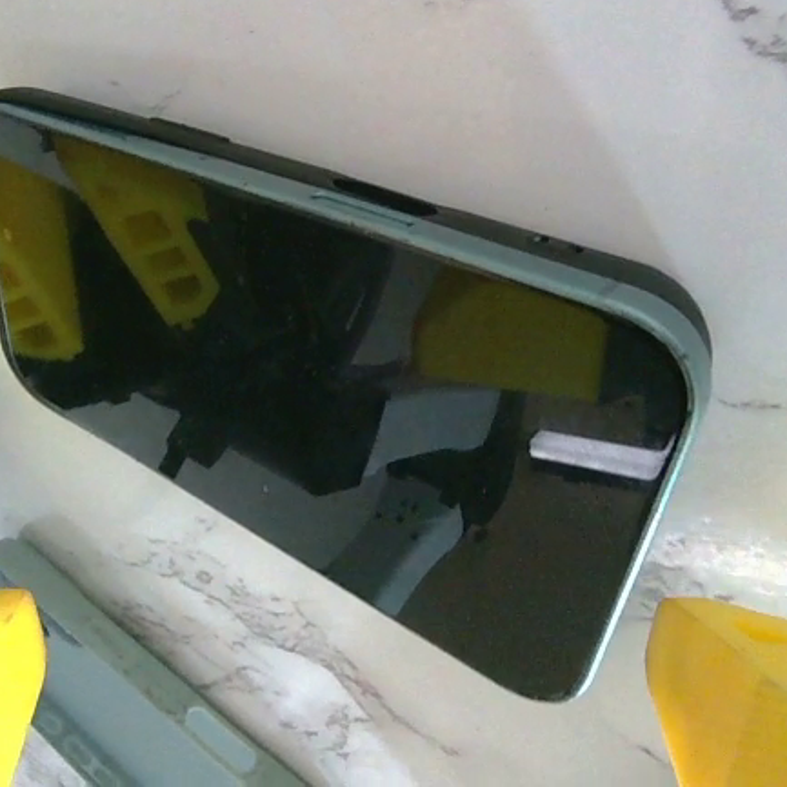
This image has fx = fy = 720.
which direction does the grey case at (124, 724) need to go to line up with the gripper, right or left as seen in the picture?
right
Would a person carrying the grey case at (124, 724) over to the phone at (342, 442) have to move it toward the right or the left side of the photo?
right
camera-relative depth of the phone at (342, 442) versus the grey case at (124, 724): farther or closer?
closer
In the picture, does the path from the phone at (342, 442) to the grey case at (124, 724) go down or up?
down
